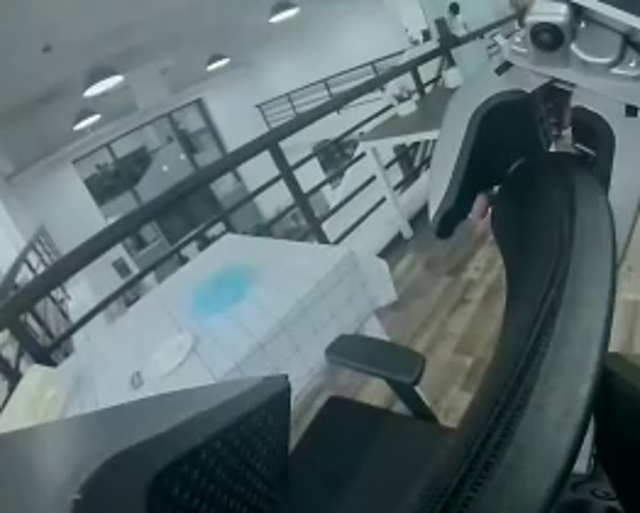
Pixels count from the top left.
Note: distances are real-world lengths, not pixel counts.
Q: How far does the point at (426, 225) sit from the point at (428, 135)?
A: roughly 0.85 m
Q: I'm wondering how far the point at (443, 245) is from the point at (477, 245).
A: roughly 0.23 m
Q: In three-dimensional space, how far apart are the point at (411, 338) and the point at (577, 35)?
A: roughly 1.73 m
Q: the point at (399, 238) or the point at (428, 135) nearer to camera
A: the point at (428, 135)
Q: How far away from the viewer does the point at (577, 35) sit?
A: roughly 0.13 m
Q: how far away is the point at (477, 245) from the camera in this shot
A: roughly 2.04 m
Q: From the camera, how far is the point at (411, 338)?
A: roughly 1.76 m
